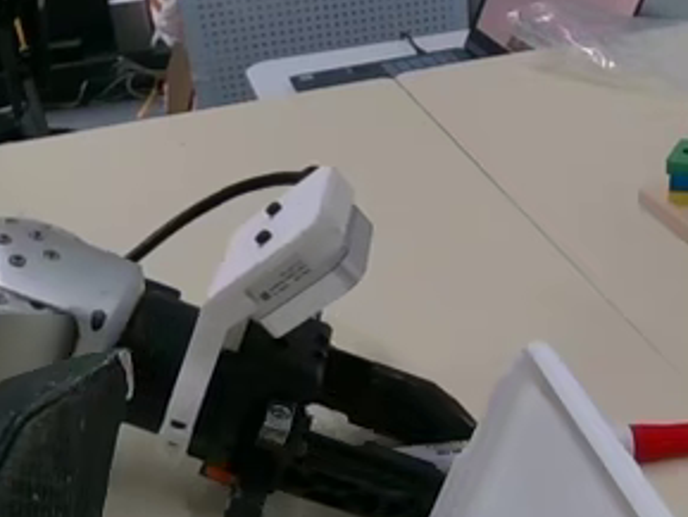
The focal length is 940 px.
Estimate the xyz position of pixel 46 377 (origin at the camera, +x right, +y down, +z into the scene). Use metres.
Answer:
(-0.028, 0.011, 0.088)

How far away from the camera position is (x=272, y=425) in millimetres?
312

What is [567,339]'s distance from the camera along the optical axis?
434mm

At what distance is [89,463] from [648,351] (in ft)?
1.21

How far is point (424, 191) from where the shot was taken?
1.921 ft

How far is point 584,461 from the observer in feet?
0.76

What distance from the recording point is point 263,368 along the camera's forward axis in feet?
1.03

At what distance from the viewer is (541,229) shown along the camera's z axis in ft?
1.74

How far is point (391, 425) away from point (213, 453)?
74mm

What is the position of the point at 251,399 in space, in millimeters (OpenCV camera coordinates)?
(-31, 48, 315)

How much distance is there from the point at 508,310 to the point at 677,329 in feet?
0.26

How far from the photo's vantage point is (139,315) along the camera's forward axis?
1.066 ft

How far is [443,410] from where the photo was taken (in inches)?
14.22

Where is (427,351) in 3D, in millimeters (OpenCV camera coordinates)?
(39, 43, 431)

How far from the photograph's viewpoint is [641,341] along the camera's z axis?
0.43m

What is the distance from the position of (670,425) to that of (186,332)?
0.18 metres
